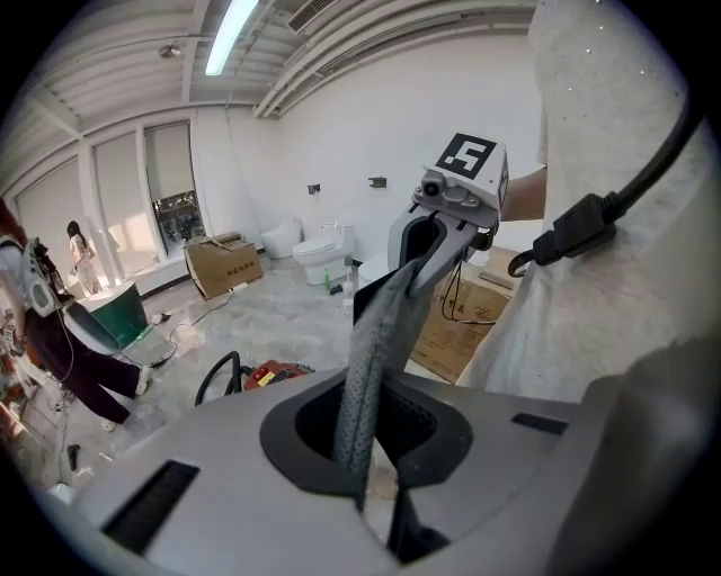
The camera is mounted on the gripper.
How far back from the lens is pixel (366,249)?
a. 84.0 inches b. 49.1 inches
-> a
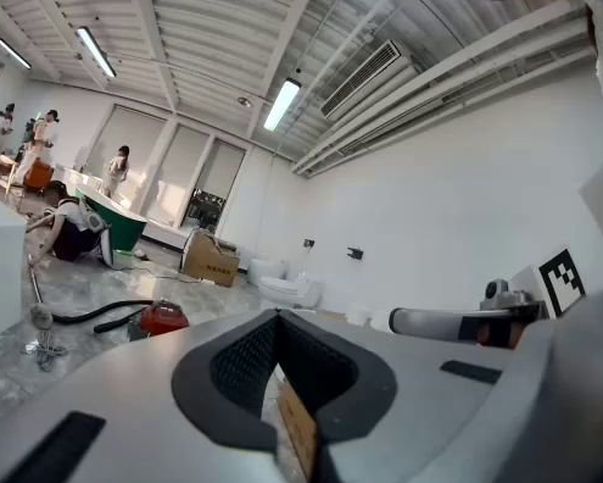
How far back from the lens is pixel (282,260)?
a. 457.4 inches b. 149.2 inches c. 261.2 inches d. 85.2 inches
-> b
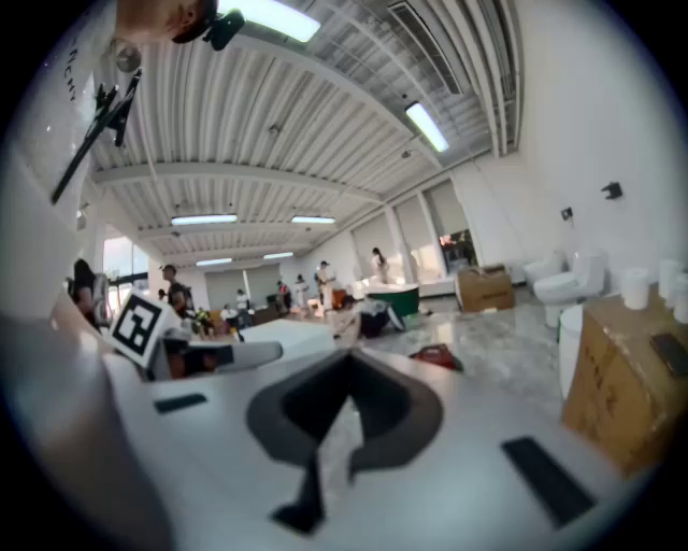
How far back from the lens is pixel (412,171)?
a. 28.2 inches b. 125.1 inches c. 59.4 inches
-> b
